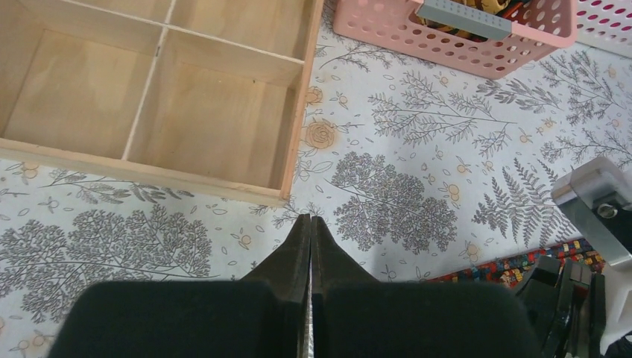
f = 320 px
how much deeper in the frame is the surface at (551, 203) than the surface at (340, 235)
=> Depth difference is 5.1 cm.
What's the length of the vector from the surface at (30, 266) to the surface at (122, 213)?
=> I'd say 6.9 cm.
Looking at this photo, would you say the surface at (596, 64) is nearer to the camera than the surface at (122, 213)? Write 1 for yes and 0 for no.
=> 0
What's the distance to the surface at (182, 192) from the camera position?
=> Roughly 26.2 cm.
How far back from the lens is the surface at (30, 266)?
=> 23.1 cm, roughly.
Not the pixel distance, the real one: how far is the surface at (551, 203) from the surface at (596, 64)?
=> Around 19.9 cm.
